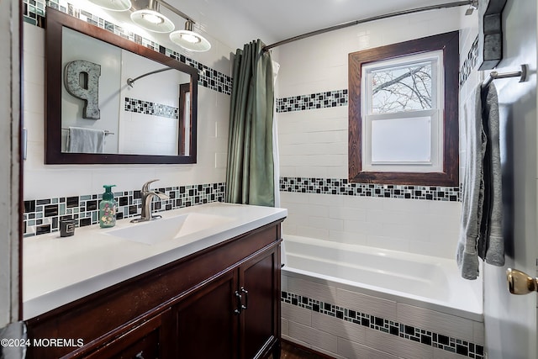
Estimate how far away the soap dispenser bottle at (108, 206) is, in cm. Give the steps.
Opposite edges: (107, 184), (107, 228)
Physical size ≈ 19.4 cm
Size in the image = 228 − 184 = 44 px
Focal length ≈ 270 px
Distance from the camera = focal length × physical size ÷ size in the image = 270 × 19.4 ÷ 44 = 119.0 cm
